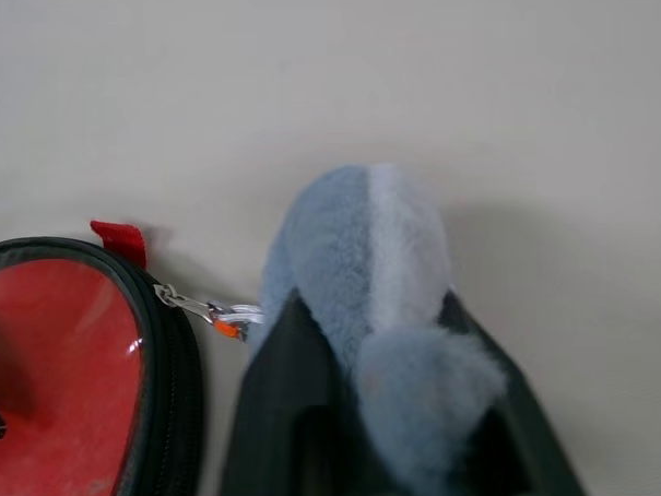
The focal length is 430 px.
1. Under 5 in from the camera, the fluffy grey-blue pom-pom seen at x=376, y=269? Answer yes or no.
Yes
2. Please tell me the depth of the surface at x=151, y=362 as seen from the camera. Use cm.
12.5 cm
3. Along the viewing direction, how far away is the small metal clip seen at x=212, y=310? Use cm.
14.6 cm
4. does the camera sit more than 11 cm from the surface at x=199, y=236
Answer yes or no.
Yes
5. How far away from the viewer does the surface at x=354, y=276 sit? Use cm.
6.8 cm
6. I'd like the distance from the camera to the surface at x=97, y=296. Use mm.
146 mm
